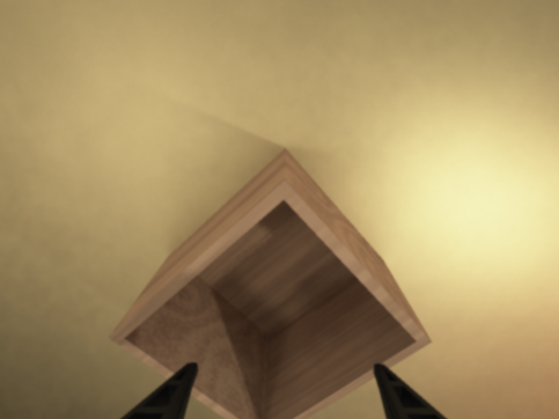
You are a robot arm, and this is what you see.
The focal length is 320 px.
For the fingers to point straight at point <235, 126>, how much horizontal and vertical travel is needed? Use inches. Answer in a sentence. It needs 1.2 in left and 3.7 in up.
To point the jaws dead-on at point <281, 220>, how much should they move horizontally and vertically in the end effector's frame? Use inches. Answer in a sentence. Slide 0.1 in left and 1.5 in up.
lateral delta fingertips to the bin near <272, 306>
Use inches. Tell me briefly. 0.4 in left to line up with the bin.
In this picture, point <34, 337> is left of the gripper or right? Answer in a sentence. That's left.
